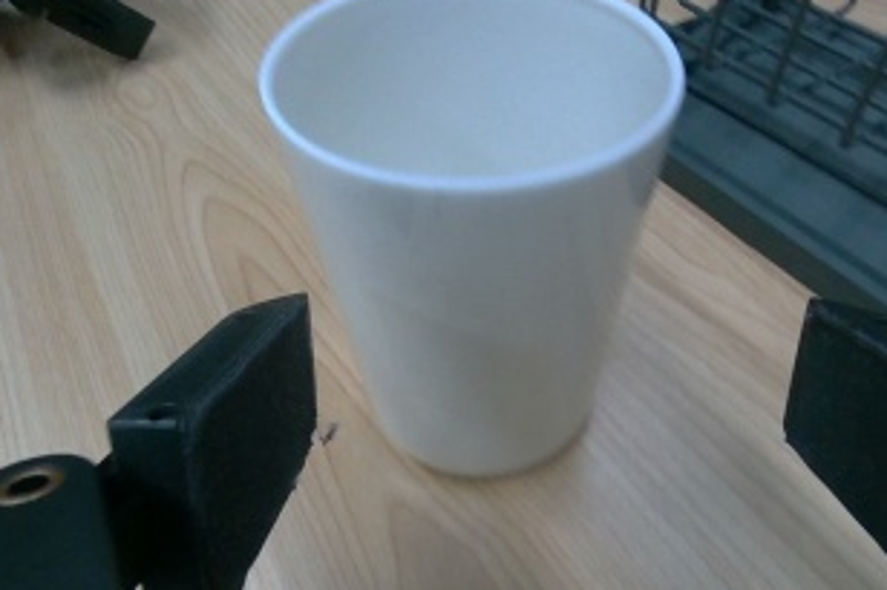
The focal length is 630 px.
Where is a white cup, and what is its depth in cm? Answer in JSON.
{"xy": [473, 87], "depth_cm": 15.0}
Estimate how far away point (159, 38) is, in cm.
33.0
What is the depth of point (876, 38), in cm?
23.8
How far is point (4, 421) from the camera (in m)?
0.18
